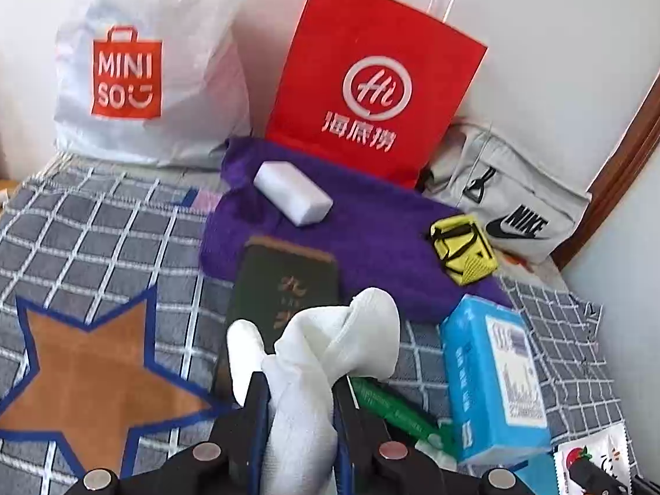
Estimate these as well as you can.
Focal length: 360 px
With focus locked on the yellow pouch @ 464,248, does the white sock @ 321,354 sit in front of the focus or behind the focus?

in front of the focus

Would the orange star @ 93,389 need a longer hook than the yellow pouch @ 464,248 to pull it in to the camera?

no

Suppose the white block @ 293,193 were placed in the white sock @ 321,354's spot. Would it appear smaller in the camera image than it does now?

no

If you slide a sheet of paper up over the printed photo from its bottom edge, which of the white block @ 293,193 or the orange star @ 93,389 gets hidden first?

the orange star

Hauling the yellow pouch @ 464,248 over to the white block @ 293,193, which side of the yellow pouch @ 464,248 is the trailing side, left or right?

right

